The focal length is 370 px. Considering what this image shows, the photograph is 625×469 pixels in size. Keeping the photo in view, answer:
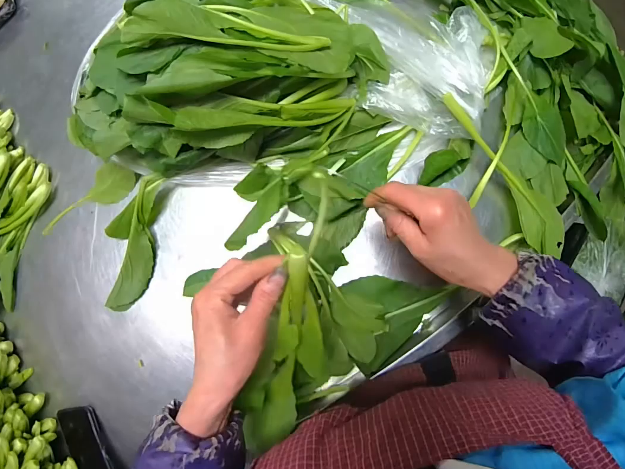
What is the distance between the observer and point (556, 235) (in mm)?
402

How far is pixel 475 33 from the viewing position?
15.73 inches

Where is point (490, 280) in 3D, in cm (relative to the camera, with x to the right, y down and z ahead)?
(15.0, 4.0, 28.0)

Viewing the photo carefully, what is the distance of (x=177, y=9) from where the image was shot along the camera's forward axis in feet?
0.945

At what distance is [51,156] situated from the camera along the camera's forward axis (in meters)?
0.456

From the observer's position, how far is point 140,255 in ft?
1.399

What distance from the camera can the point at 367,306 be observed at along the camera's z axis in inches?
16.93

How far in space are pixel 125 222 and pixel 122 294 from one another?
96 mm

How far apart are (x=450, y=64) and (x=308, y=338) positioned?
0.344 meters

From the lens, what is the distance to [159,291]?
0.439m

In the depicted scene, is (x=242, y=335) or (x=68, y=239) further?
(x=68, y=239)

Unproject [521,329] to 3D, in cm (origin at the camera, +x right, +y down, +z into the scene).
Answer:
(17.9, 8.3, 26.8)

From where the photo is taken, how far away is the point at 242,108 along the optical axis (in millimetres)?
345

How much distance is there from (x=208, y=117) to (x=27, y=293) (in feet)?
1.381

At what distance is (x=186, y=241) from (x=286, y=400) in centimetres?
23.8

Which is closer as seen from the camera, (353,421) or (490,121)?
(353,421)

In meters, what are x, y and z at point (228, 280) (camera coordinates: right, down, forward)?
(-0.063, 0.035, 0.270)

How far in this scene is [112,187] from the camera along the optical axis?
435 millimetres

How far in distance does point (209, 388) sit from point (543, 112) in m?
0.513

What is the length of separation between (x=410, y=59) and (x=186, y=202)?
0.337m
